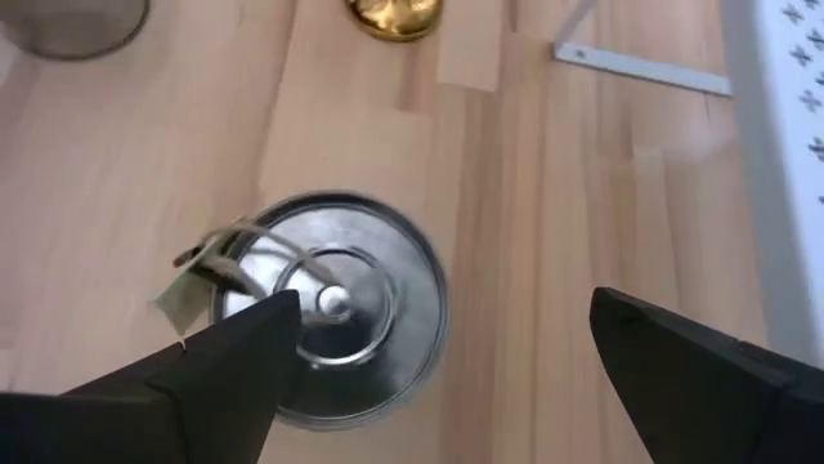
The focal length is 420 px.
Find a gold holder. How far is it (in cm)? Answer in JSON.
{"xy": [410, 23], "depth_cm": 26.6}
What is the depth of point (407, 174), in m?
0.247
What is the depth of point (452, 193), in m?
0.248
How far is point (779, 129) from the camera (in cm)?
12.3
